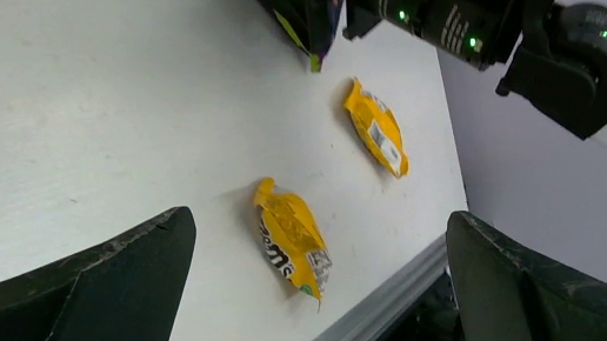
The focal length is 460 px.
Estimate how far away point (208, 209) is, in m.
0.382
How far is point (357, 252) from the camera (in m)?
0.531
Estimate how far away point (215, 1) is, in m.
0.409
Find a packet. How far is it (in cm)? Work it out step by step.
Position in the image: (375, 125)
Opposite edges: (354, 83), (402, 176)
Apparent size = √((402 - 354)² + (176 - 83)²) = 105 px
Actual size ≈ 13.1 cm
Depth = focal length · actual size / apparent size = 460 · 13.1 / 105 = 57.4 cm
